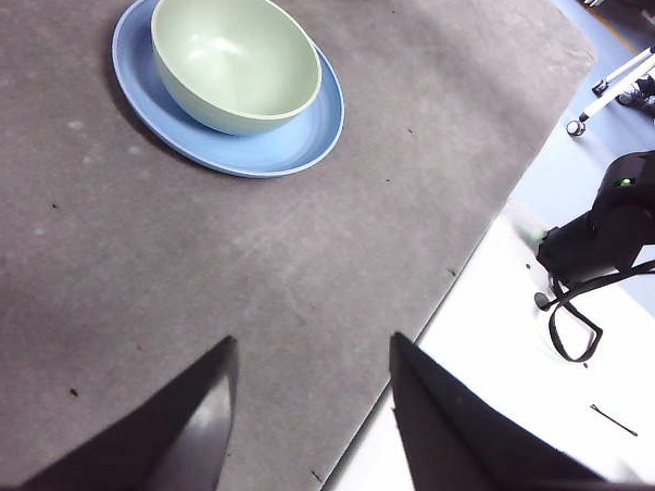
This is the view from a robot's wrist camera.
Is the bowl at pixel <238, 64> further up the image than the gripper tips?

Yes.

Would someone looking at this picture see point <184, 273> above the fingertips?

Yes.

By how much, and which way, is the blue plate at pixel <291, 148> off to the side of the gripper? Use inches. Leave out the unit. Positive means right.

-0.9

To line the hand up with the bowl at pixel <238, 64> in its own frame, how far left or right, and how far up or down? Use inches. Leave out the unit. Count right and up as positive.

-2.9, 2.2

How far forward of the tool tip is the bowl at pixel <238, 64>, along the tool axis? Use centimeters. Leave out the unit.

37.9

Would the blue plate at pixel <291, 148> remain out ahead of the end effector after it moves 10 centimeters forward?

Yes.

